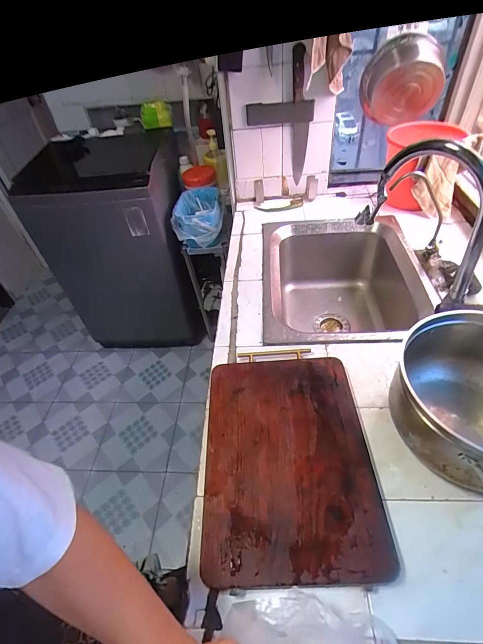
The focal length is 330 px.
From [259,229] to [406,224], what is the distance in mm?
451

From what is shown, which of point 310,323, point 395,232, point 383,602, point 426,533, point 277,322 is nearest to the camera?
point 383,602

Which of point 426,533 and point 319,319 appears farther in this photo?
point 319,319

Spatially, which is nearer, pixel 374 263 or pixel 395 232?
pixel 395 232

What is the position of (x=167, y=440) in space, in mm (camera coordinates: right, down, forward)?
(-291, 469, 1320)

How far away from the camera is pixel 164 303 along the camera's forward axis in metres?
1.59

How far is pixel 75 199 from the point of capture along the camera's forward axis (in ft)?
3.73

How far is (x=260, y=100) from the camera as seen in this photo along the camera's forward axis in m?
0.92

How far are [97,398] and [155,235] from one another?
77.0cm

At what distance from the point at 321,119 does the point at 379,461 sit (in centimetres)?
92.1

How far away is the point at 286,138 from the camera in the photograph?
40.59 inches

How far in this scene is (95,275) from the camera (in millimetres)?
1504

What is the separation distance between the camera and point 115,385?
1501 millimetres

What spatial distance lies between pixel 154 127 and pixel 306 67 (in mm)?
752

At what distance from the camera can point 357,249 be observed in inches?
40.80

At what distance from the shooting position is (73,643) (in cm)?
47.8

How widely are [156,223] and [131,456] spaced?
2.886 ft

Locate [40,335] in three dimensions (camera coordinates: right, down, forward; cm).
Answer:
(-104.0, 6.9, 173.3)

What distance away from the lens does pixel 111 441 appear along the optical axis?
4.379 feet

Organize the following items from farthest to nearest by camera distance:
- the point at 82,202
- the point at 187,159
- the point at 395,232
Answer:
the point at 187,159 → the point at 82,202 → the point at 395,232

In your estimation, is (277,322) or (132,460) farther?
(132,460)

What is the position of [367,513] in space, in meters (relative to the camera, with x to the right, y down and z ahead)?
(0.173, 0.262, 0.459)

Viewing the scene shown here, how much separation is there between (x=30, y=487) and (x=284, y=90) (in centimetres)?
106.3
